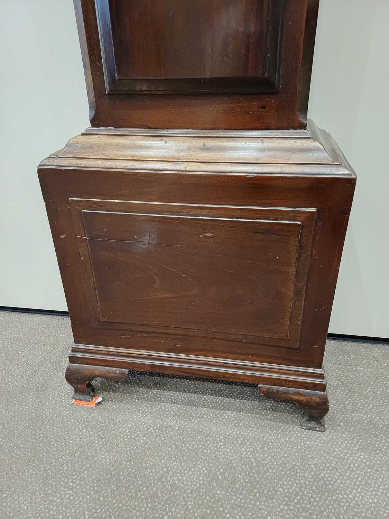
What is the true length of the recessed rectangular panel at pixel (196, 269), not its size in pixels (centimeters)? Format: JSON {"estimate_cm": 37.9}
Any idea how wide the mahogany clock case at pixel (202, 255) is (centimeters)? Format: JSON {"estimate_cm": 49.1}
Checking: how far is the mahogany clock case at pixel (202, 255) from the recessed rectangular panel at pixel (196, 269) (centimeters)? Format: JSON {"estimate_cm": 2.9}
